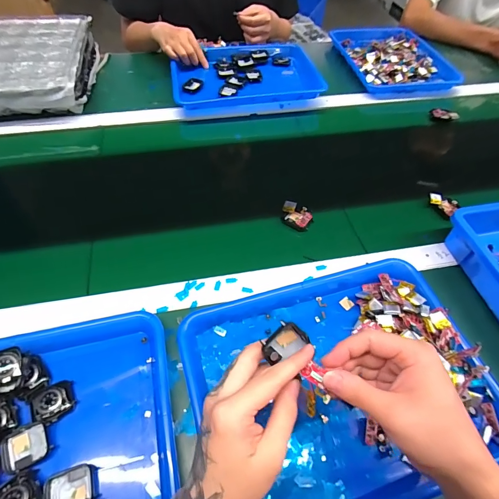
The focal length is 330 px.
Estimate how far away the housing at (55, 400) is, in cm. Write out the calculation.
Opposite edges: (31, 411), (74, 395)
Physical size ≈ 5.1 cm
Size in pixels = √((74 − 31)² + (411 − 395)²) = 46 px
Depth = focal length × physical size / size in pixels = 330 × 5.1 / 46 = 36.6 cm
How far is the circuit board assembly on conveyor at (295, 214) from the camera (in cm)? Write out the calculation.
Opposite edges: (282, 206), (312, 221)
Physical size ≈ 5.5 cm
Size in pixels = √((312 − 282)² + (221 − 206)²) = 34 px
Depth = focal length × physical size / size in pixels = 330 × 5.5 / 34 = 53.4 cm
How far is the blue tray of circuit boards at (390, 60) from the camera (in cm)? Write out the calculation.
Opposite edges: (329, 33), (463, 81)
Physical size ≈ 37.2 cm
Size in pixels = √((463 − 329)² + (81 − 33)²) = 142 px
Depth = focal length × physical size / size in pixels = 330 × 37.2 / 142 = 86.5 cm
